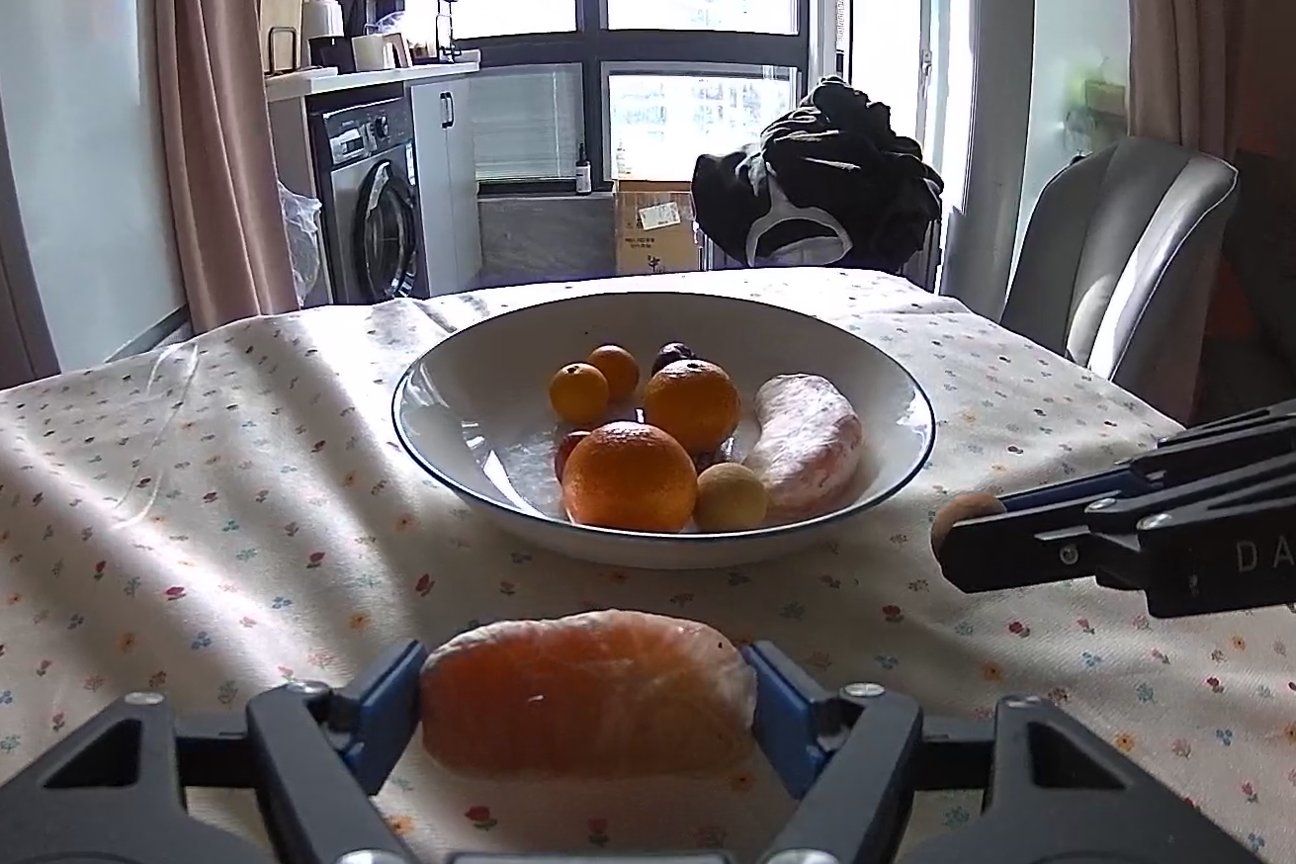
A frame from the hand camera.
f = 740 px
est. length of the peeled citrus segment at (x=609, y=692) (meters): 0.062
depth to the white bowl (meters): 0.295
